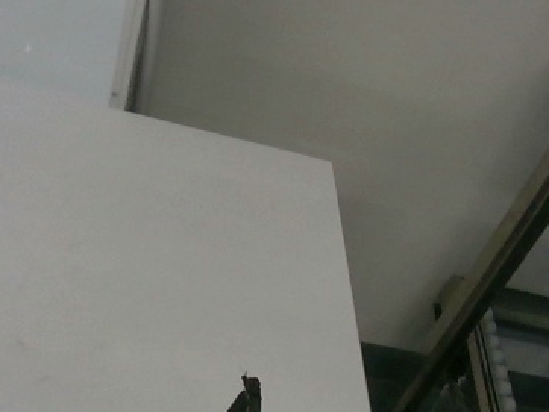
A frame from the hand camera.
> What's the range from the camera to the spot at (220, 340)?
17.9 in
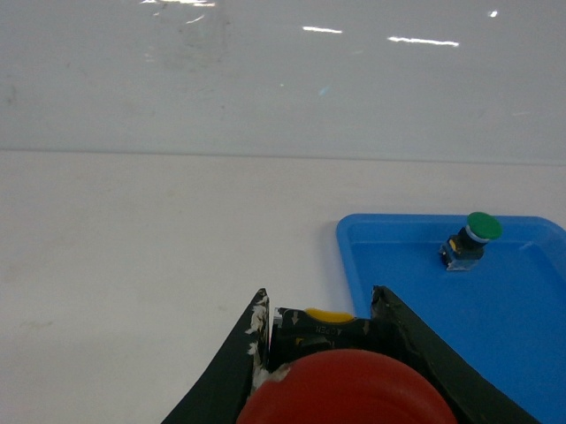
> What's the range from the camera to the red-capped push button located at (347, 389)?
2.4 in
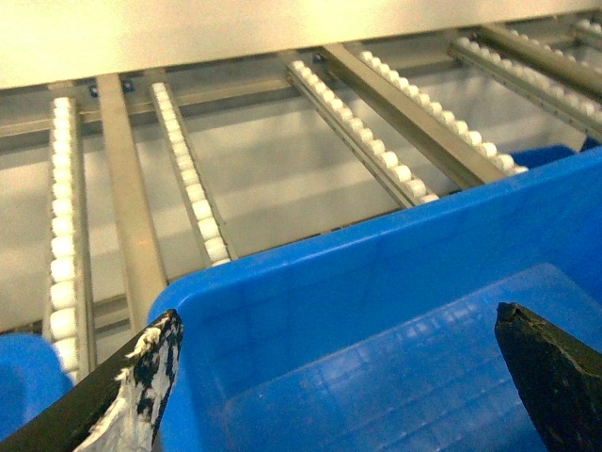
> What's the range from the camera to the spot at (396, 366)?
13.8 in
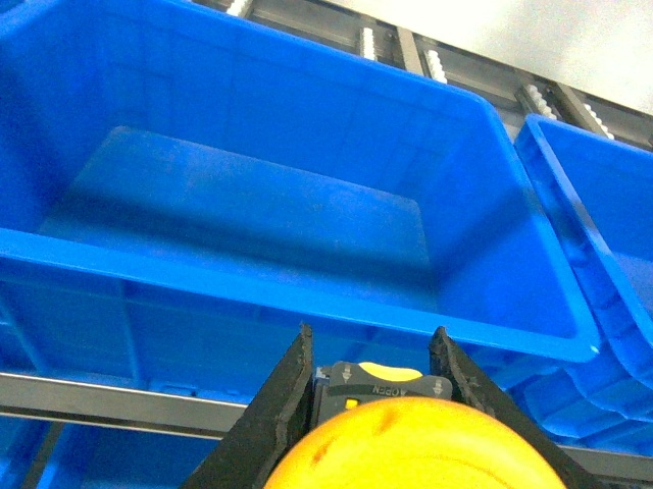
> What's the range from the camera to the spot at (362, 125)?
18.5 in
